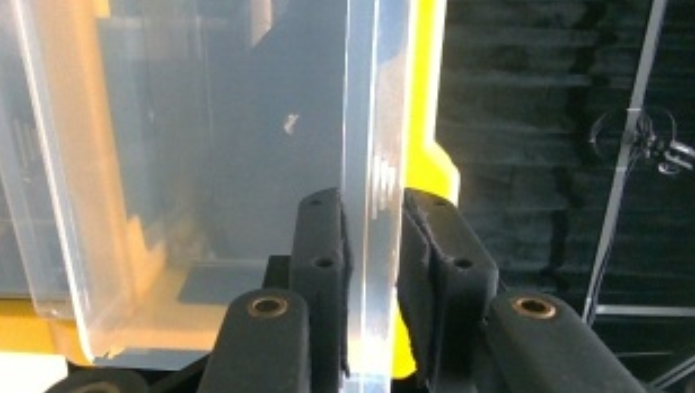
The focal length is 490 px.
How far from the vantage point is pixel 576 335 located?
67mm

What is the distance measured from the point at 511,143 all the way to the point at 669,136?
0.564 m

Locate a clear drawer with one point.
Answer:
(368, 175)

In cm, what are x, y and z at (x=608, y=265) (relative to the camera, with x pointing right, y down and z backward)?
(110.9, 29.5, -210.5)

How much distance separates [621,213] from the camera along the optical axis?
2.035m

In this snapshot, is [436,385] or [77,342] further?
[77,342]

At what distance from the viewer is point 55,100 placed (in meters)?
0.114

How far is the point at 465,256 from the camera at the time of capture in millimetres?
80

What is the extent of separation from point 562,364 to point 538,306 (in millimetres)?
14

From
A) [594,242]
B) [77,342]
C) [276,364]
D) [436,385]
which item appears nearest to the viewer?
[276,364]

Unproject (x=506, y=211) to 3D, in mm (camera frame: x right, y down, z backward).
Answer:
(652, 62, -2036)

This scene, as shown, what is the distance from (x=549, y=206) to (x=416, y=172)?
2.068 meters

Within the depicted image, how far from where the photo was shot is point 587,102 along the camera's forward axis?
6.261 ft

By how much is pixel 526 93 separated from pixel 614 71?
32.6 centimetres

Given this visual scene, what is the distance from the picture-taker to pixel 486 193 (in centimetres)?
201.9

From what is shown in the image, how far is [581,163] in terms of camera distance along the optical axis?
1.971 metres

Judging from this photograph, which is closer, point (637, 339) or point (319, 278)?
point (319, 278)

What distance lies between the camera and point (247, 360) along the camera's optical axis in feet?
0.197
